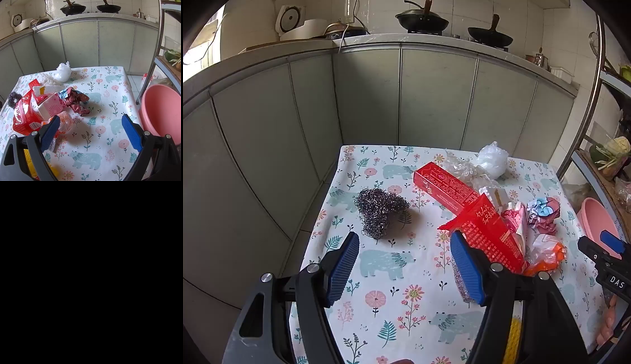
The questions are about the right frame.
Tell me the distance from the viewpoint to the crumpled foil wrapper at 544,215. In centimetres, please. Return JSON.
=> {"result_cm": 18.6}
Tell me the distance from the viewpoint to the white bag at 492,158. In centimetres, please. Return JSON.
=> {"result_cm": 27.6}
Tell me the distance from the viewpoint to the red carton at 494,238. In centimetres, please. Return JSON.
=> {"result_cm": 15.7}
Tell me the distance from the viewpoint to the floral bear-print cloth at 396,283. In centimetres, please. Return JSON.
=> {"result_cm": 17.6}
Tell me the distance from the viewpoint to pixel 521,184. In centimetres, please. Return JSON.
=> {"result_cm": 30.2}
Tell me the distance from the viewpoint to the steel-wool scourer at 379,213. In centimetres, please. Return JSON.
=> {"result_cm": 19.7}
